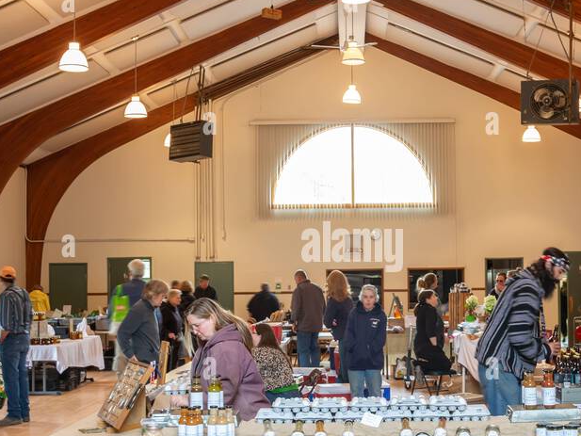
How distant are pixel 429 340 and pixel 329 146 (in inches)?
296

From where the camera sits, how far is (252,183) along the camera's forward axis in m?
16.6

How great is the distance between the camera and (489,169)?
16224 millimetres

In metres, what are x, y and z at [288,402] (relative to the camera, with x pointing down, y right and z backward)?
(0.91, -0.01, -4.27)

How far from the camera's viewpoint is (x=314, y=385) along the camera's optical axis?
612cm

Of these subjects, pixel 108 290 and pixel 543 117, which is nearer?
pixel 543 117

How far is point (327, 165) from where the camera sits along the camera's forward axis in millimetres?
16474

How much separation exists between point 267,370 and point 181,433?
1.61 meters

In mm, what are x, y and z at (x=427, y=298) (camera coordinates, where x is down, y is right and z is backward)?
(871, 1498, -9425)

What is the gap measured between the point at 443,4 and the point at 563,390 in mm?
9701

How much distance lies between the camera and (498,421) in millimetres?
3955

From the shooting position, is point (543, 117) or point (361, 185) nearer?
point (543, 117)

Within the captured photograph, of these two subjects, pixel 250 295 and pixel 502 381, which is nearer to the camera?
pixel 502 381

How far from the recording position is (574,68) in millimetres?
13190

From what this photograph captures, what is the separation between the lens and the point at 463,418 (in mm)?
3941

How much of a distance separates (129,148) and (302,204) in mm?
3436

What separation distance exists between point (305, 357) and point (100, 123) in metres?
7.59

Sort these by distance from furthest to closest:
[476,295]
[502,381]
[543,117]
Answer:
[476,295]
[543,117]
[502,381]

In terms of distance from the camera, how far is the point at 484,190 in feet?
53.1

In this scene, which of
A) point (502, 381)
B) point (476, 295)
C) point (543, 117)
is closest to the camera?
point (502, 381)

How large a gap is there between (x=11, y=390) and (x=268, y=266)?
311 inches

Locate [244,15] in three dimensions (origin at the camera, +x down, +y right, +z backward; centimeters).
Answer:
(-300, -67, -1344)

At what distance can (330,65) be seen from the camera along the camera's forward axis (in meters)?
16.7
